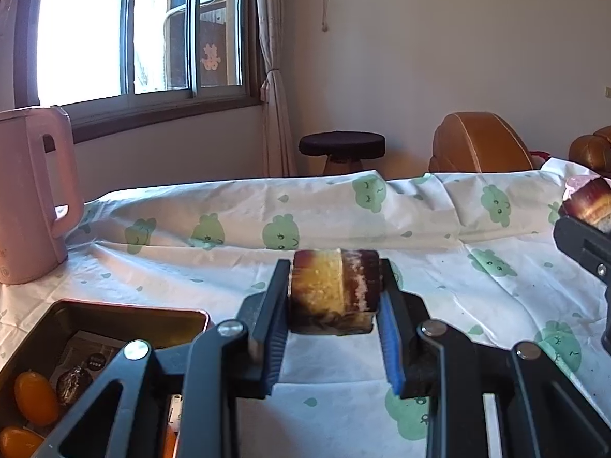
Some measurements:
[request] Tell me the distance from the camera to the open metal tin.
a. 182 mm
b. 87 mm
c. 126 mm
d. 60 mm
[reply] a
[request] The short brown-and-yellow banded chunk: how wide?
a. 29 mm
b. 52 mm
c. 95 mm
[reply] a
